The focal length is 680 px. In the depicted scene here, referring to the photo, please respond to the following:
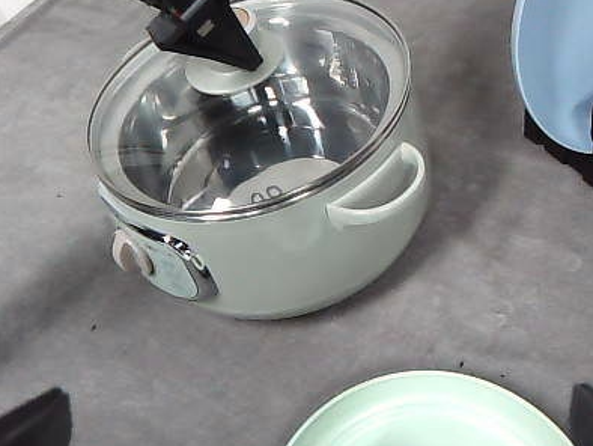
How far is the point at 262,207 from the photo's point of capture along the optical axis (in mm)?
421

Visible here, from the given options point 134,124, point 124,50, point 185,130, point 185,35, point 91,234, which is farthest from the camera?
point 124,50

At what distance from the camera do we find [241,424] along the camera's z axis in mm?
478

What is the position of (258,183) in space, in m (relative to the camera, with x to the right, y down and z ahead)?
(-0.034, -0.036, 0.610)

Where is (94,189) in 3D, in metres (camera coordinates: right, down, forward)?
(-0.199, -0.033, 0.680)

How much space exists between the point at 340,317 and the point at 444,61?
0.310 m

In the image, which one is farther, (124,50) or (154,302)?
(124,50)

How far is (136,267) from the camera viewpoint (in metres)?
0.496

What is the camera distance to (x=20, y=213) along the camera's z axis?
0.683 m

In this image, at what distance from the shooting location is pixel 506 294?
494 mm

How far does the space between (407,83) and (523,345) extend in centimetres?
19.8

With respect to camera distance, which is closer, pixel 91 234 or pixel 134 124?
pixel 134 124

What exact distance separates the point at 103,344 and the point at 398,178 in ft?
0.907

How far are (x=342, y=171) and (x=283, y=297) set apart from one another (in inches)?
4.18

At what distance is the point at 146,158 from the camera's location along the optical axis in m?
0.538

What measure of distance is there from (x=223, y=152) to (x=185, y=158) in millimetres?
37

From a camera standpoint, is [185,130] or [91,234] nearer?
[185,130]

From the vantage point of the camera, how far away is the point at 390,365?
0.480 metres

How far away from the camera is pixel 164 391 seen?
0.511 meters

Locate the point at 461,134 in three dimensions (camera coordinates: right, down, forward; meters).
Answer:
(0.148, -0.079, 0.611)

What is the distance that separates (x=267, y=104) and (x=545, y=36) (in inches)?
9.08

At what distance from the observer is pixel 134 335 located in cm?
55.1

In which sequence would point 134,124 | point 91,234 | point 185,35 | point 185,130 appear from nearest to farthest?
point 185,35 → point 134,124 → point 185,130 → point 91,234
